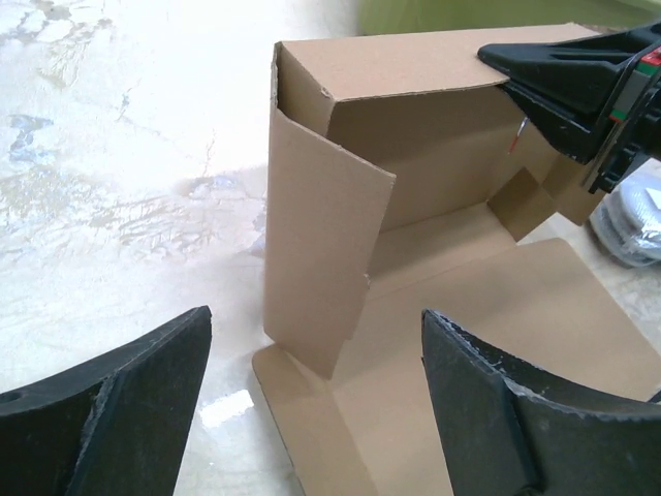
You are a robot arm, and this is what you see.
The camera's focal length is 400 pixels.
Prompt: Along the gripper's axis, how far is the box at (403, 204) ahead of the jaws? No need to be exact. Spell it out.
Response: nineteen centimetres

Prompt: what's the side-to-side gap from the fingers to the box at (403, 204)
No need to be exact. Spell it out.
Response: seven centimetres to the right

